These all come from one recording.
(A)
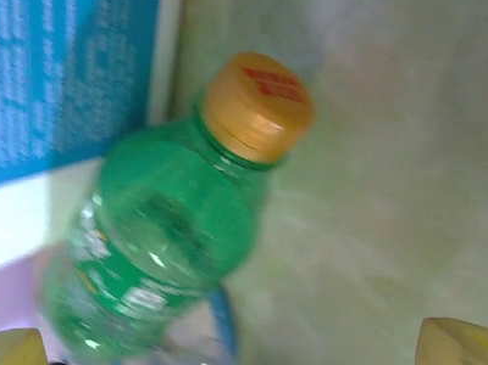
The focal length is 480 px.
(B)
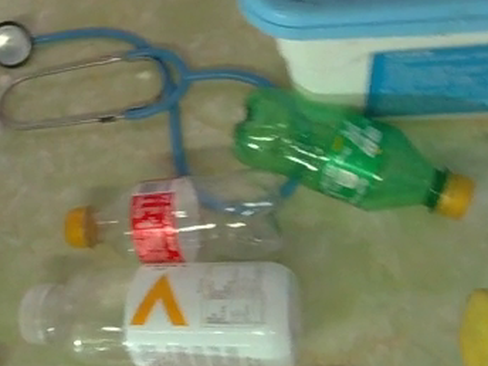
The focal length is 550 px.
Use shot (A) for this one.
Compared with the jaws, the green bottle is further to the left in the image.
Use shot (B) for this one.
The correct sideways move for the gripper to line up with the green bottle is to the right.
